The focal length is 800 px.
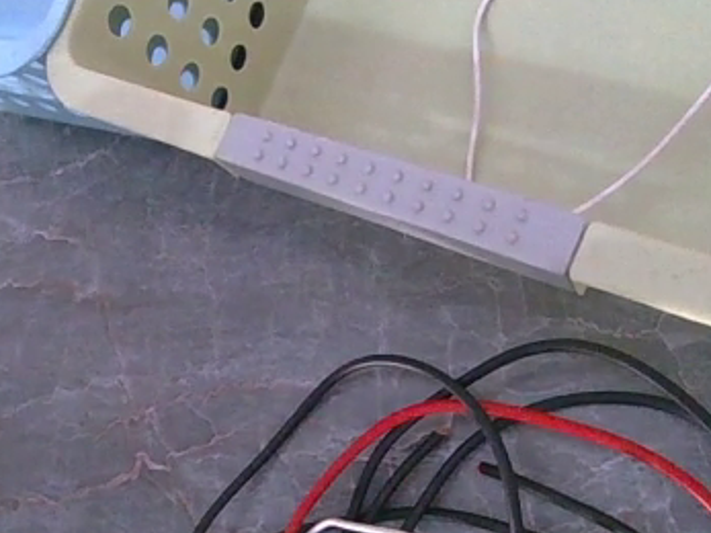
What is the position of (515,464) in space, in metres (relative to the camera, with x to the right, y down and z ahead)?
(0.042, 0.053, 0.213)

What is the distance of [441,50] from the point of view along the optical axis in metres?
0.250

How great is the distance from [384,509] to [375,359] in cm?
4.1

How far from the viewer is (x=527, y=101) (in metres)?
0.234

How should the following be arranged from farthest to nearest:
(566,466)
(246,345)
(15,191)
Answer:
(15,191), (246,345), (566,466)

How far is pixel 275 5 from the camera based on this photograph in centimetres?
26.3

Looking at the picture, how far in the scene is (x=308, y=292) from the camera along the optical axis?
0.819ft

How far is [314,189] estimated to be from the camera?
161mm

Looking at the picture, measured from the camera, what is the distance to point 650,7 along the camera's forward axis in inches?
8.95

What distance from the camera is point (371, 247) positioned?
0.246 metres

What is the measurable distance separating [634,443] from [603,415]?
0.016m

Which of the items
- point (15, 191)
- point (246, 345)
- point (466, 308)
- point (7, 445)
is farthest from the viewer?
point (15, 191)

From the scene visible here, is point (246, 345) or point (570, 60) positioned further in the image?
point (246, 345)

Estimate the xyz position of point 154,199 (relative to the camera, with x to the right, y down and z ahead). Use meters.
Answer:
(-0.072, -0.024, 0.284)

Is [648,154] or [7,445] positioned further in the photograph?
[7,445]

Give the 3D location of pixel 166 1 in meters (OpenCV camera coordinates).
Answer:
(-0.053, -0.074, 0.226)

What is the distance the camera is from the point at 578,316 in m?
0.216

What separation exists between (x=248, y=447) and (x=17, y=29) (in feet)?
0.688

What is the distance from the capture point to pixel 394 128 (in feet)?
0.816

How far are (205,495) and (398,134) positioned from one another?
12.7cm

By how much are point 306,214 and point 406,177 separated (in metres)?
0.107

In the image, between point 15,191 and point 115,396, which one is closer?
point 115,396

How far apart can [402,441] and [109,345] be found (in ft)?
0.370
